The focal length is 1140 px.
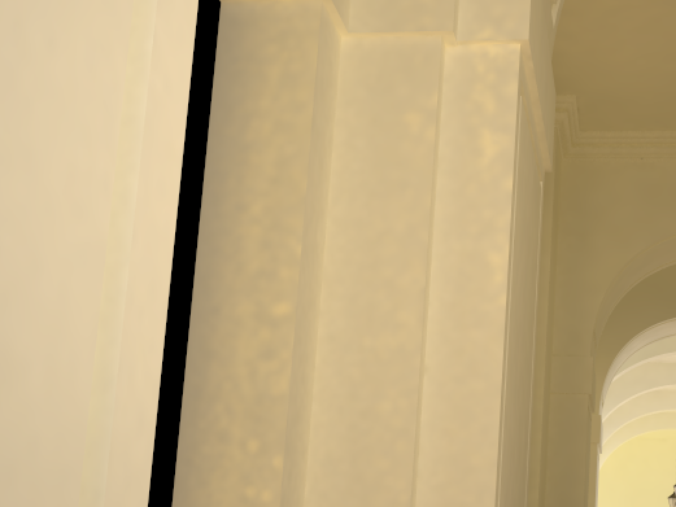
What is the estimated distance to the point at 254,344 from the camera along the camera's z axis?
4078mm

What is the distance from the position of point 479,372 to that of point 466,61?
4.14ft

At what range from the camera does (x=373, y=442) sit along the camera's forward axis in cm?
418

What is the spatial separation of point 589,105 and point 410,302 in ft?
28.6

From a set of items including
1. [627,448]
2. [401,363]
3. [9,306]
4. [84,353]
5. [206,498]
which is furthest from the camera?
[627,448]

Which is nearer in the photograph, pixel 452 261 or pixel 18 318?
pixel 18 318

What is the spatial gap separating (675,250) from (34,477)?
1325 cm

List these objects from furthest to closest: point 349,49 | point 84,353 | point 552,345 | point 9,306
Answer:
point 552,345 > point 349,49 > point 84,353 > point 9,306

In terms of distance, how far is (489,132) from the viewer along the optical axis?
4515 mm

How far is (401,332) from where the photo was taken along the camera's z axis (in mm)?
4272

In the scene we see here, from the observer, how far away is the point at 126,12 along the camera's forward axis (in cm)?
114

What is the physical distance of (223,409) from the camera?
13.3 ft

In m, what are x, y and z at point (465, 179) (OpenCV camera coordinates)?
(0.50, -0.28, 4.49)

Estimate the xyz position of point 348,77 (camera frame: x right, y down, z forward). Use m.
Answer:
(0.05, -0.69, 4.62)

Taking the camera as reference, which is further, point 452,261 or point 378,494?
point 452,261

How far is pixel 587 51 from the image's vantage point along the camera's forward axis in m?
11.3

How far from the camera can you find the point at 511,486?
467cm

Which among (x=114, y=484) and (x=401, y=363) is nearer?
(x=114, y=484)

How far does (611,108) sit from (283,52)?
8.73 m

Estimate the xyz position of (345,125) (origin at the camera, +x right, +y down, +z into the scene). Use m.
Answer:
(0.04, -0.50, 4.57)

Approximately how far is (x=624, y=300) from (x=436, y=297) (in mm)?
13414

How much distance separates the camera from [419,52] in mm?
4575

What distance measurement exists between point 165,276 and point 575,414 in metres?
11.7
